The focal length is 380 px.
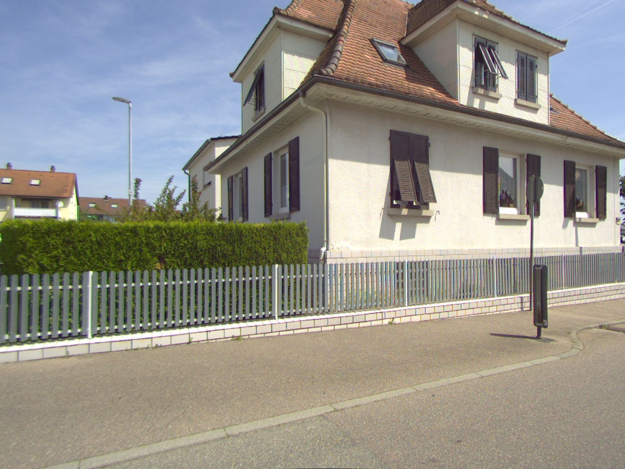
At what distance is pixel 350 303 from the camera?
6.93m

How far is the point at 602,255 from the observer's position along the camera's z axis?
10.7m

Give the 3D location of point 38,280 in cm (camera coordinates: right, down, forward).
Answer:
(-346, 56, 504)

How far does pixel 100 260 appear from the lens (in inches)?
223

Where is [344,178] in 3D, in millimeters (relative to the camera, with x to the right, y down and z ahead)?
(671, -1113, 7941)

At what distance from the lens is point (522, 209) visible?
10.6 metres

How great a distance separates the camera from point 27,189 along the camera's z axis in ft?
160

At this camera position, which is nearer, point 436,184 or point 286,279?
point 286,279

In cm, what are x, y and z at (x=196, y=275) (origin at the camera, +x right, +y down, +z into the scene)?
(-175, 59, 593)

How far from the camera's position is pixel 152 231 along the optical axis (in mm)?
5934

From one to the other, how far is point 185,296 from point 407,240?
4940 millimetres

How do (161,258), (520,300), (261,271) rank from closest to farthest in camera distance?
1. (161,258)
2. (261,271)
3. (520,300)

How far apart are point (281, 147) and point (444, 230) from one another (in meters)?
4.62

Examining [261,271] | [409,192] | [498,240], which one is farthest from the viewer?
[498,240]

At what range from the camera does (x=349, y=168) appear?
7981mm

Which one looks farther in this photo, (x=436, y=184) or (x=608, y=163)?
(x=608, y=163)

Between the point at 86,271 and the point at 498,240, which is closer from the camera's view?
the point at 86,271

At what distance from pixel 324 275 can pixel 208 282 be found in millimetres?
2218

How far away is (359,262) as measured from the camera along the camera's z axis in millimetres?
6949

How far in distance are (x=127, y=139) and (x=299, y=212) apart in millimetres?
8921

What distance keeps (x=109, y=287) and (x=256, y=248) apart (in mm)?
2193

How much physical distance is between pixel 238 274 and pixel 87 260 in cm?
210

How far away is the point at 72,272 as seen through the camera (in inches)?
214
